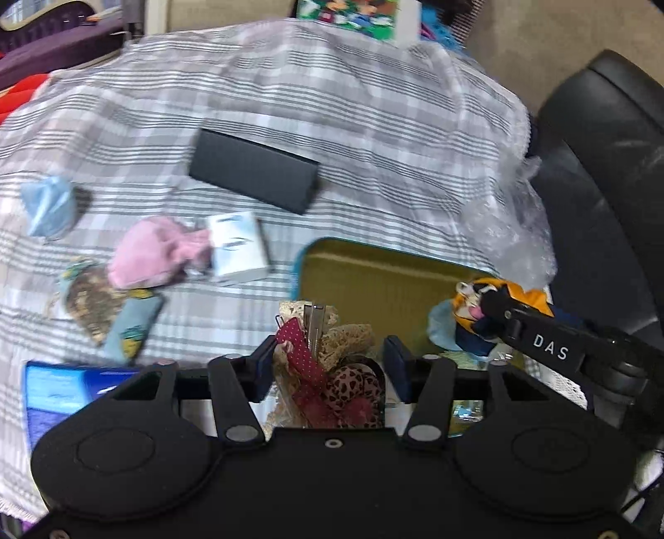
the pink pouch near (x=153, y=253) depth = 9.8 in.
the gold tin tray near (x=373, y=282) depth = 13.8 in.
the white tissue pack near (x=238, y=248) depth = 11.7 in.
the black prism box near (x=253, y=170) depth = 13.8 in.
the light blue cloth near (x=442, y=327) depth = 13.1 in.
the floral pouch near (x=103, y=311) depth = 9.1 in.
